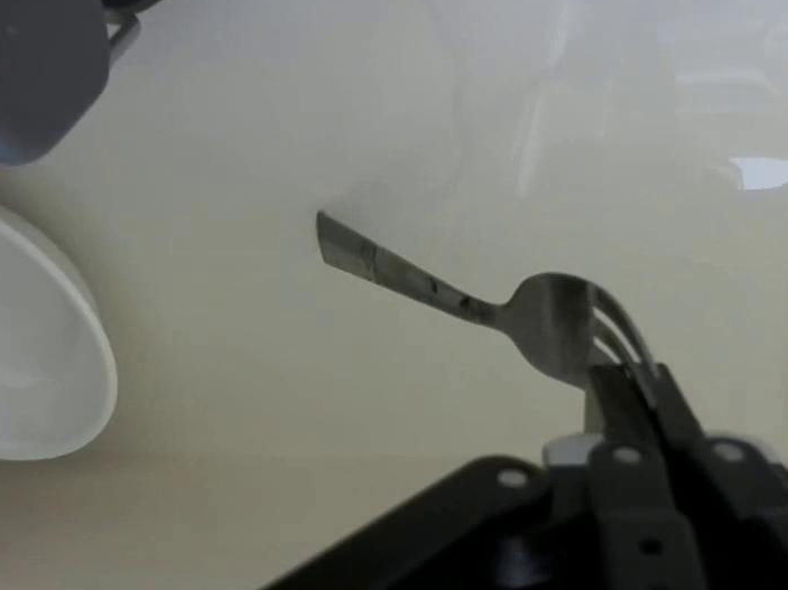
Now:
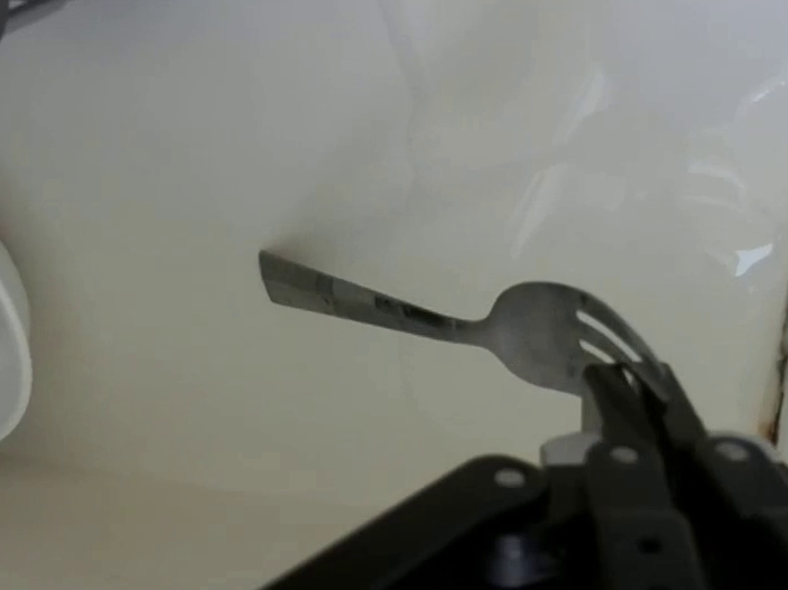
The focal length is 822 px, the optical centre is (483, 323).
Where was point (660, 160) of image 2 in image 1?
[699, 100]
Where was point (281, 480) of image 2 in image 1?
[358, 441]
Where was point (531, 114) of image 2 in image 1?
[572, 71]
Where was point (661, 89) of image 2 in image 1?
[696, 32]
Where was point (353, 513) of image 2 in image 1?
[429, 462]
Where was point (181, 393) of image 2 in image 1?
[253, 373]
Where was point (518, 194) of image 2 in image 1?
[565, 147]
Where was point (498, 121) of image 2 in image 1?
[540, 81]
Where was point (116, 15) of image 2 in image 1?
[158, 24]
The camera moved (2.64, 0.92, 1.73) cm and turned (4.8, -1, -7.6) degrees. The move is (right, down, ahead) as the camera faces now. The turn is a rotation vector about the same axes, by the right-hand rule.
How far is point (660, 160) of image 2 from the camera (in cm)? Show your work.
Match in image 1: (699, 100)
Lens distortion: small
Without the rotation = (699, 100) rotated by (-4.8, 1, 7.6) degrees = (733, 202)
Parallax in x = 733 - 660 = 73 px
Pixels from centre = 733 - 483 = 250 px
Depth = (focal length * move right - pixels from centre * move ahead) / parallax = (822 * 2.64 - 250 * 1.73) / 73 = (2170.08 - 432.5) / 73 = 1737.58 / 73 = 23.8 cm
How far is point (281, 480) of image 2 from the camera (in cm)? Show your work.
Match in image 1: (358, 441)
Lens distortion: small
Without the rotation = (358, 441) rotated by (-4.8, 1, 7.6) degrees = (352, 495)
Parallax in x = 352 - 281 = 71 px
Pixels from centre = 352 - 483 = -131 px
Depth = (focal length * move right - pixels from centre * move ahead) / parallax = (822 * 2.64 - (-131) * 1.73) / 71 = (2170.08 - (-226.63)) / 71 = 2396.71 / 71 = 33.8 cm
